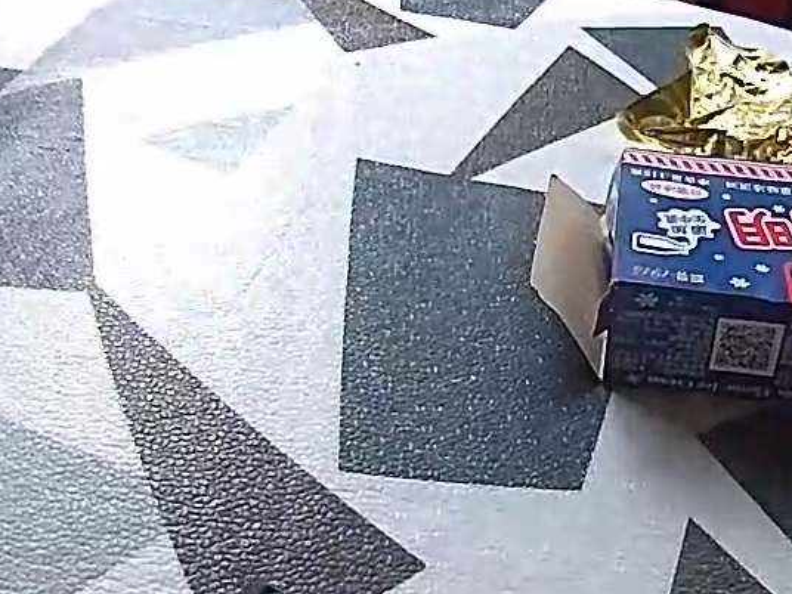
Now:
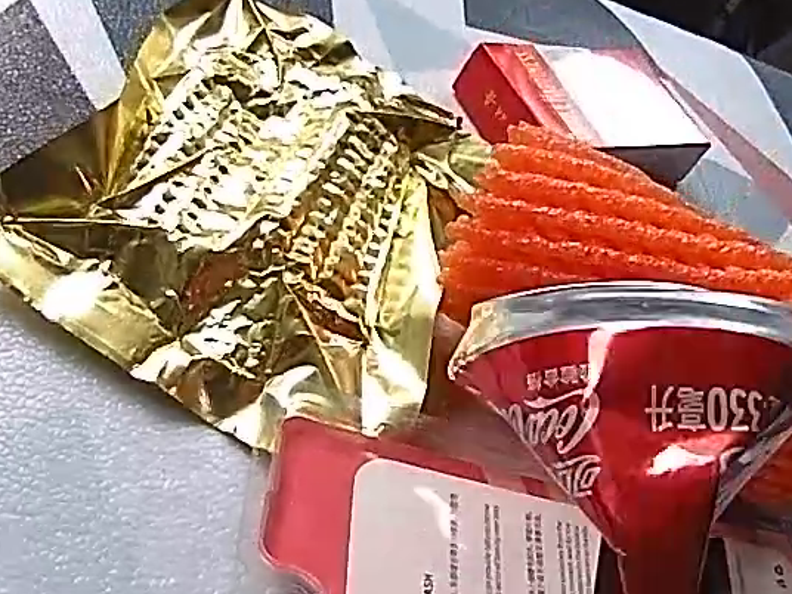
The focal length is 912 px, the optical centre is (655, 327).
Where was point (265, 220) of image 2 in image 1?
[780, 130]
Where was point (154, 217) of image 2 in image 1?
[720, 127]
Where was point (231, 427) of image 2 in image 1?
hidden
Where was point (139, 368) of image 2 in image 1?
hidden
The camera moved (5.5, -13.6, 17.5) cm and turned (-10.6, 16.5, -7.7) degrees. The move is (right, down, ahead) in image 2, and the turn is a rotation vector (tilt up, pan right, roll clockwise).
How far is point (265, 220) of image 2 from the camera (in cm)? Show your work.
Match in image 1: (780, 130)
Lens distortion: too large to triangulate
Depth ~ 20.6 cm
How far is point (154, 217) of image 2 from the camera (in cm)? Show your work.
Match in image 1: (720, 127)
Lens distortion: too large to triangulate
Depth ~ 19.3 cm
